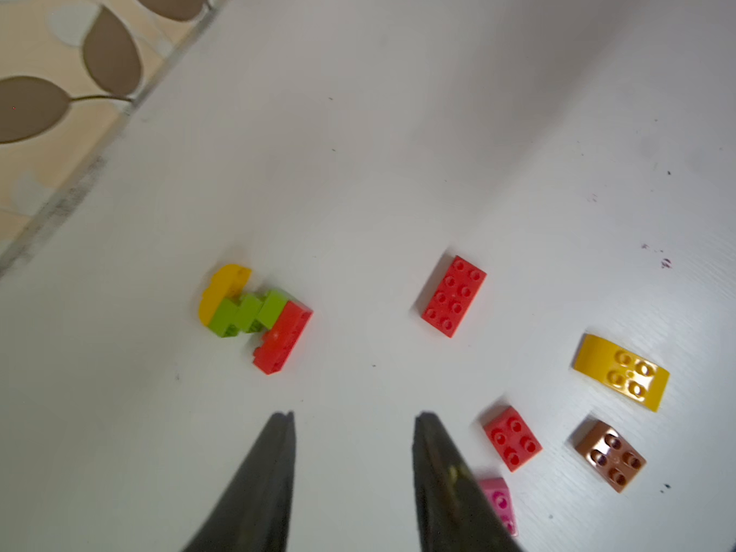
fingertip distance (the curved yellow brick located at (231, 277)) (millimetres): 294
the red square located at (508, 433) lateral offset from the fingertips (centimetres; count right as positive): +13
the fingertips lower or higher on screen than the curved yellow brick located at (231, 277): lower
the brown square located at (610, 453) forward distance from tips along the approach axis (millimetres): 113
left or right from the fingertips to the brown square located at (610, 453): right
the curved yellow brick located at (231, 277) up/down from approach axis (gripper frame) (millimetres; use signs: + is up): -118
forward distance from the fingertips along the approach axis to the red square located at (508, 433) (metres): 0.13
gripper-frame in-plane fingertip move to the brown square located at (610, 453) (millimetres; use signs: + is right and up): (+199, -185)
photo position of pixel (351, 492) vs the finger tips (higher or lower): lower
